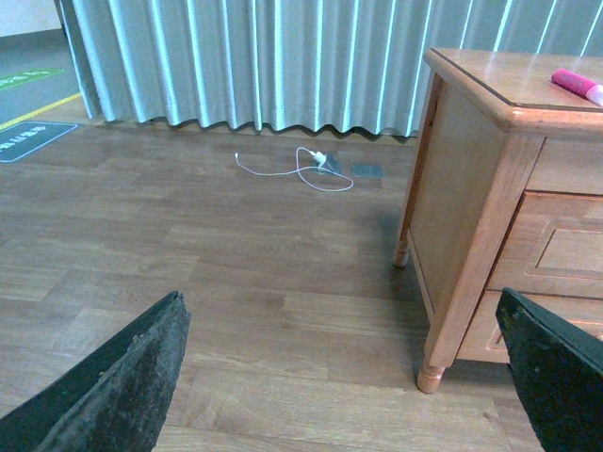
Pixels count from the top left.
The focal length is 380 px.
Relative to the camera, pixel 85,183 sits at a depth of 1.3 metres.
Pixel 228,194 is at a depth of 1.3 metres.
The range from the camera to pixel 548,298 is 0.5 metres.
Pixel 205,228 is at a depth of 1.1 metres.
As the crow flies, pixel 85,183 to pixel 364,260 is 1.0 metres.
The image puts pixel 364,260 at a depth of 1.0 metres.
